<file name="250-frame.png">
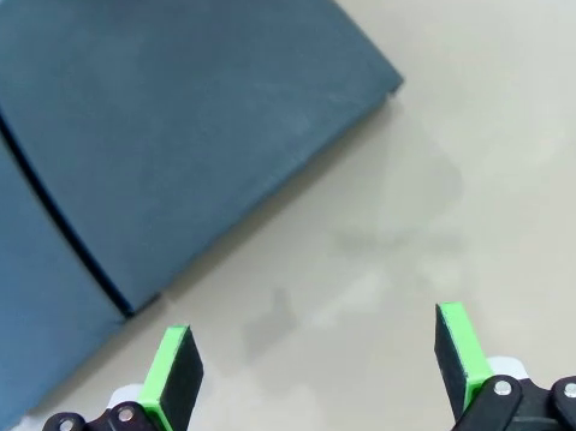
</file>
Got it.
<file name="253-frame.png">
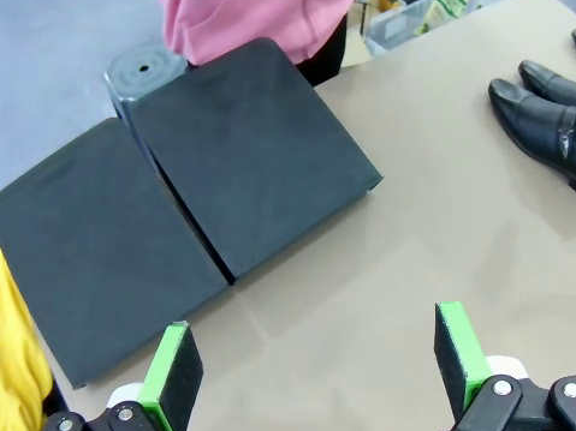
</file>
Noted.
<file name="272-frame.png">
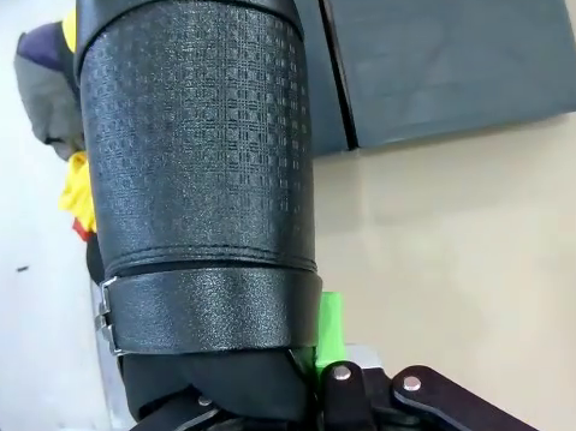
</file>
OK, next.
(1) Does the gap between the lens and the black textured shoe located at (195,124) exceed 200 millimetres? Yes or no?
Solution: No
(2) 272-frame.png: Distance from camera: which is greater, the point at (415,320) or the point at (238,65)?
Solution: The point at (415,320)
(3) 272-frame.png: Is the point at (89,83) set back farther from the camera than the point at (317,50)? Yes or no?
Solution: No
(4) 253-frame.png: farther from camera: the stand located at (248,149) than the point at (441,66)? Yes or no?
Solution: No
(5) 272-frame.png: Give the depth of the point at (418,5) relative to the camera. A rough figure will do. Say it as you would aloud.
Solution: Three hundred thirty-three millimetres
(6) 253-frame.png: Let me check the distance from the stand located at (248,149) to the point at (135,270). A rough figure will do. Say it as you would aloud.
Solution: One hundred ninety-two millimetres
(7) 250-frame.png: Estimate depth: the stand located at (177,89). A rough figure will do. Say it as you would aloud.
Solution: Two hundred forty-six millimetres
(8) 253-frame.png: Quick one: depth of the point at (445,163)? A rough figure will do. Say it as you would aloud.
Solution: Five hundred ninety-seven millimetres
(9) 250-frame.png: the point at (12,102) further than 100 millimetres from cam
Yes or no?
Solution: Yes
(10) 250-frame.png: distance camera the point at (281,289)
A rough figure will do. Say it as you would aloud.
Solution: Three hundred one millimetres
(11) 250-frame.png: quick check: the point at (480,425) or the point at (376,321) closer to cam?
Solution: The point at (480,425)
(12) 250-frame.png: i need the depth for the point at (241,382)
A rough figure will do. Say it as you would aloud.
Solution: Three hundred one millimetres
